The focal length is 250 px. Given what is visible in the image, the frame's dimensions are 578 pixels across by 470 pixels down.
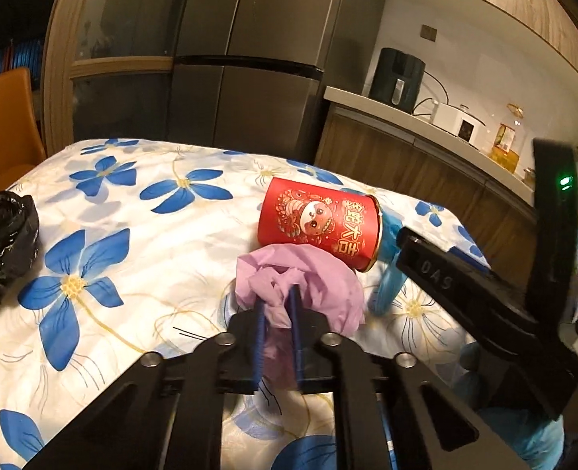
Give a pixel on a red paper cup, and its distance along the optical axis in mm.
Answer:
(317, 223), 157 mm

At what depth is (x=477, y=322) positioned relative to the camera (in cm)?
7.2

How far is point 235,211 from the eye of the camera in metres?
0.221

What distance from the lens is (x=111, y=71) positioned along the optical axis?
0.611 meters

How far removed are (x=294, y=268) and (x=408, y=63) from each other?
1.135 m

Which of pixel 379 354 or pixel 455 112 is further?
pixel 455 112

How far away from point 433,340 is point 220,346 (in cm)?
15.7

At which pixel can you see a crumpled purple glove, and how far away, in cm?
(321, 283), 12.2 cm

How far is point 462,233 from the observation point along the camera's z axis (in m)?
0.358

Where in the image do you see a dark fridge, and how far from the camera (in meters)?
(249, 60), 0.665 meters

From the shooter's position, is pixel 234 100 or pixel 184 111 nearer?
pixel 234 100

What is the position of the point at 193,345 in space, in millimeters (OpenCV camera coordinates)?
(-50, 59, 111)

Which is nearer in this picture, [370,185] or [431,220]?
[431,220]

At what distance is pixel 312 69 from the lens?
60.8 centimetres

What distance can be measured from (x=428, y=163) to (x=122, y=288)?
83.8 cm

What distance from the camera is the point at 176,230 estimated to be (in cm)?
18.0

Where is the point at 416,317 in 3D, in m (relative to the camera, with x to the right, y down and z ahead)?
(0.099, 0.064, 0.162)

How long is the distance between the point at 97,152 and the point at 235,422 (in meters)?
0.388

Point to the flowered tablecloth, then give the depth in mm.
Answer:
(142,259), 145 mm

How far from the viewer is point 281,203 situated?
16.3 centimetres

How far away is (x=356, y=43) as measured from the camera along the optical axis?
0.751 m
